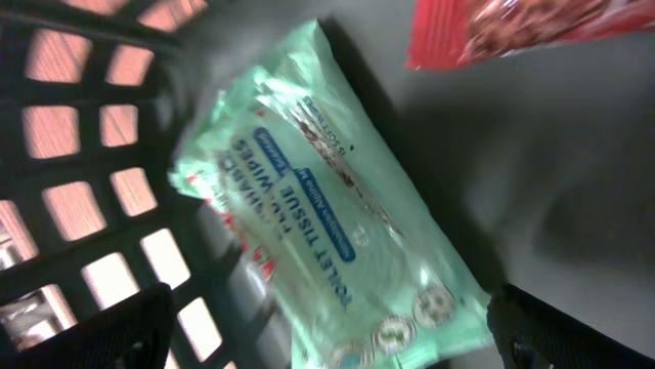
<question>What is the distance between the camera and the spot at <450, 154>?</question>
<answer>11.4 centimeters.</answer>
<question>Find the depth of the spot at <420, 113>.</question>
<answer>11.4 centimeters.</answer>
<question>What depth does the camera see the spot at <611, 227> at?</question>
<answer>10.3 centimeters.</answer>
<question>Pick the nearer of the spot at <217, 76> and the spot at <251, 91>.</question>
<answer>The spot at <251, 91>.</answer>
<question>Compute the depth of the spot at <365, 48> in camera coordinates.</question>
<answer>11.4 centimeters.</answer>
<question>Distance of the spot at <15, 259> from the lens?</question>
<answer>10.4 centimeters.</answer>
